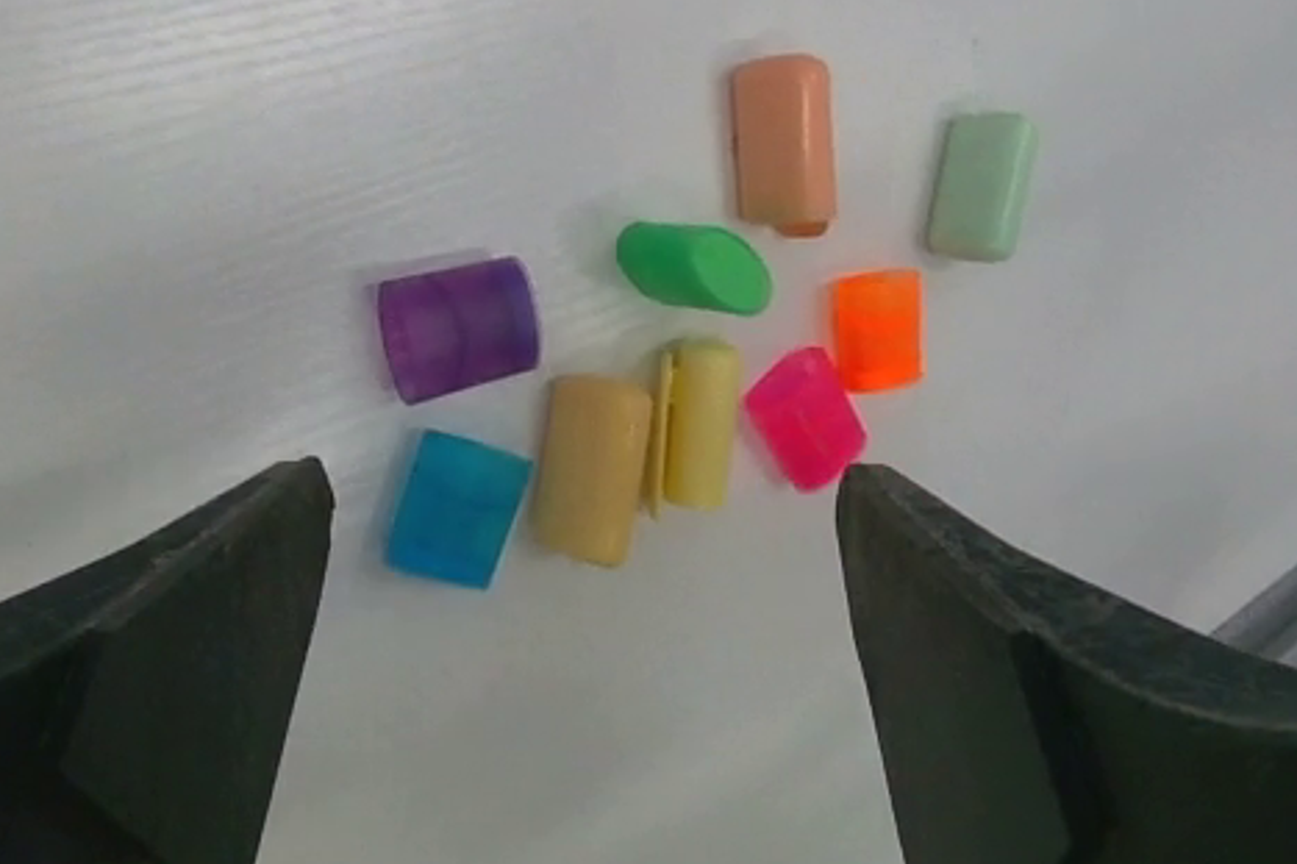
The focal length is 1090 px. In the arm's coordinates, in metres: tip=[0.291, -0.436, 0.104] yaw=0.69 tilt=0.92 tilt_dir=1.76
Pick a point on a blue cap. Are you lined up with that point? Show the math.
Blue cap: pixel (465, 487)
Going straight down, the gripper lands at: (367, 401)
Gap right in the picture ≈ 0.016 m
Gap up in the picture ≈ -0.018 m
Picture right, in the arm's axes = (cos(yaw), sin(yaw)) = (cos(0.69), sin(0.69)) = (0.771, 0.637)
Picture up, in the arm's axes = (-sin(yaw), cos(yaw)) = (-0.637, 0.771)
Move = gap right × picture right + gap up × picture up = 0.016 × (0.771, 0.637) + (-0.018) × (-0.637, 0.771) = (0.024, -0.004) m
New position = tip + move = (0.291, -0.436) + (0.024, -0.004) = (0.315, -0.440) m
Distance to move = √(0.024² + (-0.004)²) = 0.024 m
Lined up (within 0.02 m)? 0.024 ≥ 0.02, so no
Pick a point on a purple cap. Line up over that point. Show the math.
Purple cap: pixel (459, 323)
Going straight down, the gripper lands at: (367, 401)
Gap right in the picture ≈ 0.013 m
Gap up in the picture ≈ 0.016 m
Picture right, in the arm's axes = (cos(yaw), sin(yaw)) = (cos(0.69), sin(0.69)) = (0.771, 0.637)
Picture up, in the arm's axes = (-sin(yaw), cos(yaw)) = (-0.637, 0.771)
Move = gap right × picture right + gap up × picture up = 0.013 × (0.771, 0.637) + 0.016 × (-0.637, 0.771) = (0.000, 0.021) m
New position = tip + move = (0.291, -0.436) + (0.000, 0.021) = (0.291, -0.415) m
Distance to move = √(0.000² + 0.021²) = 0.021 m
Lined up already (within 0.02 m)? 0.021 ≥ 0.02, so no
